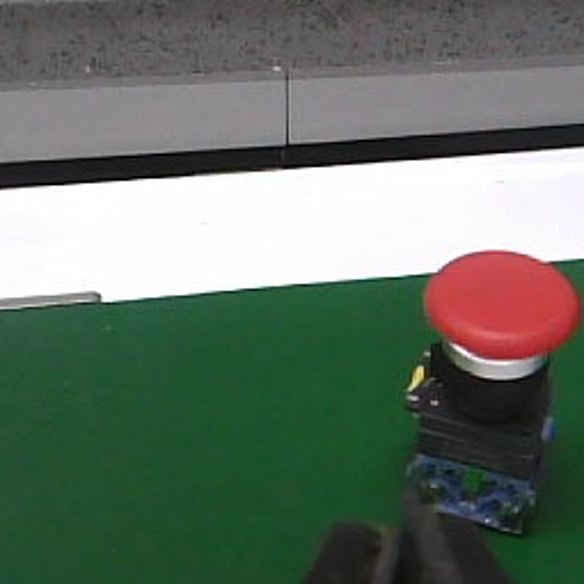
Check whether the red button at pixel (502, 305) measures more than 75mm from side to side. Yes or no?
No
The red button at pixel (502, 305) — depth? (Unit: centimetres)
27.8
